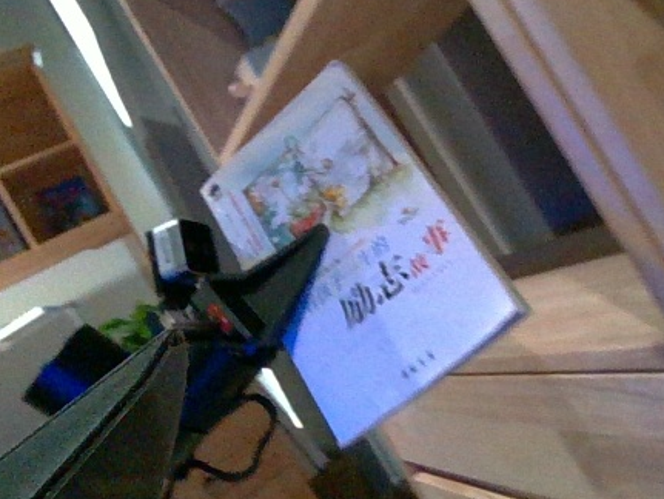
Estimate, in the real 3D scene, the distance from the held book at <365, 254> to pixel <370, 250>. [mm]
4 millimeters
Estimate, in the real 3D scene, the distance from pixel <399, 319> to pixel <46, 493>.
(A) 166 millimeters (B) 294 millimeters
B
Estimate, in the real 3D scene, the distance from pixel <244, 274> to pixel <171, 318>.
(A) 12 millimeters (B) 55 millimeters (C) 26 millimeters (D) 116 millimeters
B
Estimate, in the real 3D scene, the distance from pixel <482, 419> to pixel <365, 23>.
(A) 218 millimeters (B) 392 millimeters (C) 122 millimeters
B
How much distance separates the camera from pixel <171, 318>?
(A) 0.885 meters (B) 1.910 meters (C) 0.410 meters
C
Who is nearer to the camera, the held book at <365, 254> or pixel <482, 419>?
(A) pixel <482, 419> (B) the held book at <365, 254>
B
